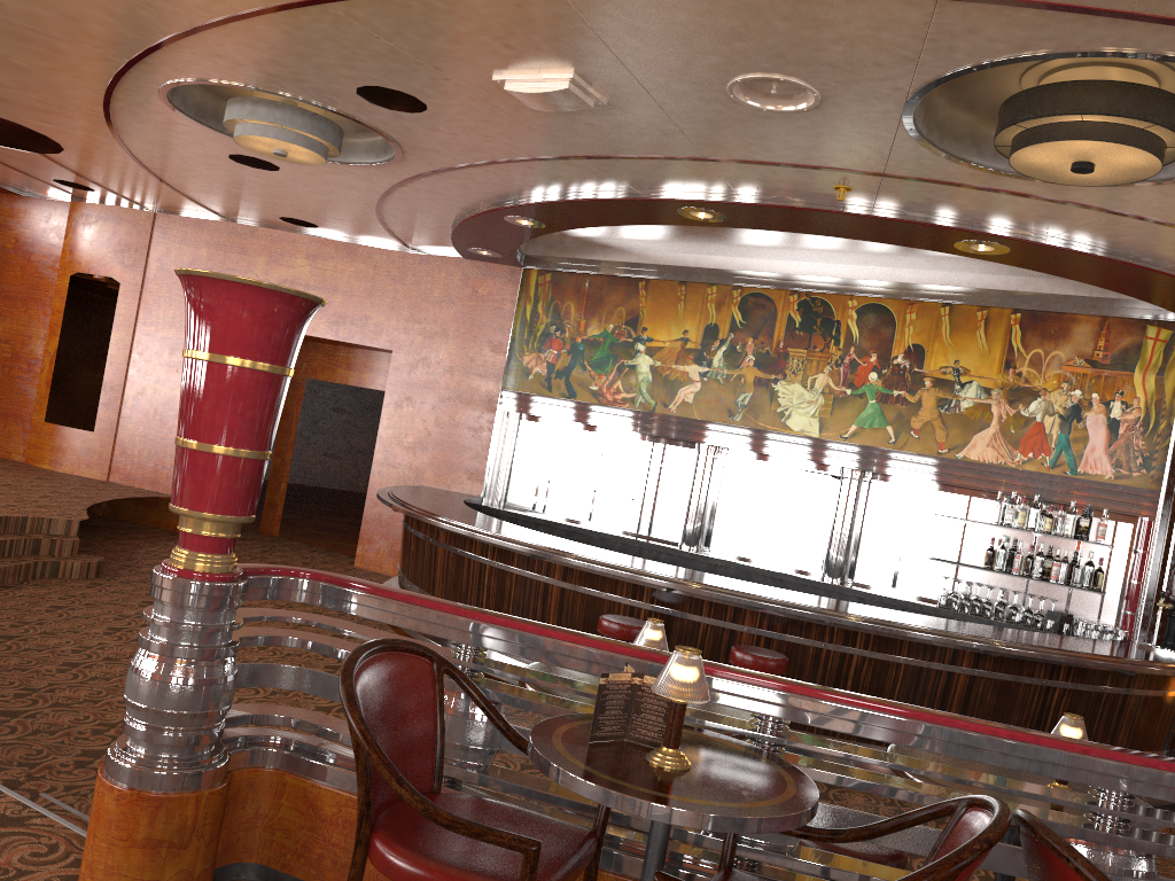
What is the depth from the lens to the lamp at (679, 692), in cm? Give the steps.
Edges: (685, 646), (673, 772)
Real size parallel to the image plane: about 27.4 cm
Size in pixels = sqrt((685 - 673)^2 + (772 - 646)^2) = 127 px
Focal length: about 1020 px
Depth = focal length * real size / size in pixels = 1020 * 27.4 / 127 = 220.1 cm
